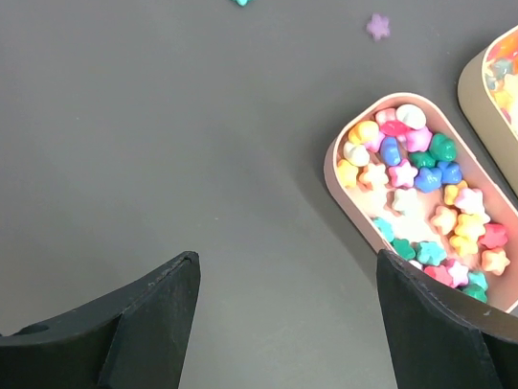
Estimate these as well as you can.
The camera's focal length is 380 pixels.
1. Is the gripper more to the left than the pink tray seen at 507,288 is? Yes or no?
Yes
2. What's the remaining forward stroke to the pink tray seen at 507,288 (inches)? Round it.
3 inches
